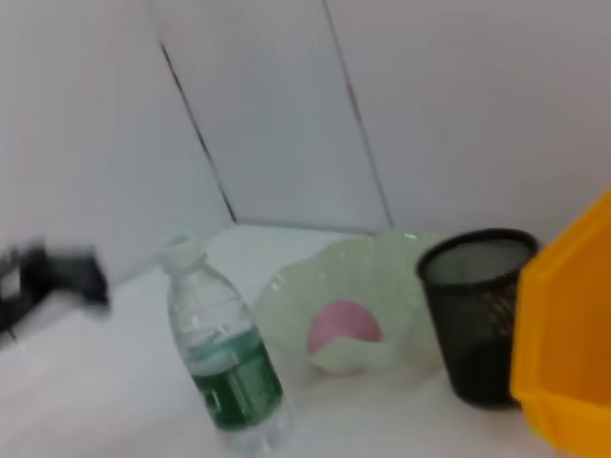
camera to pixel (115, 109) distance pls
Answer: 93.0 centimeters
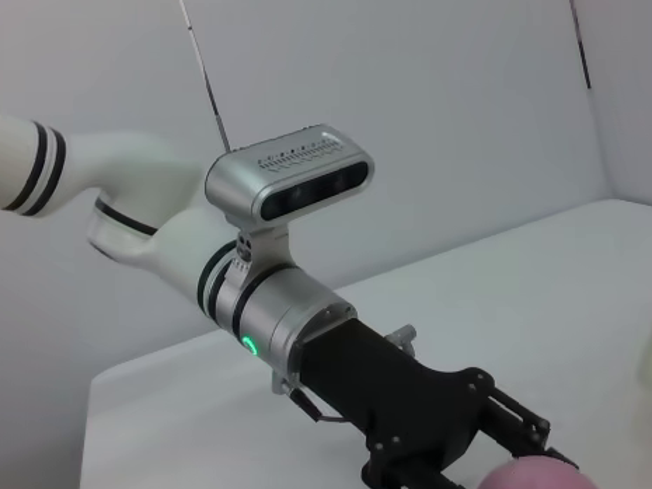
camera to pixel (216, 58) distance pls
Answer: 87.0 centimeters
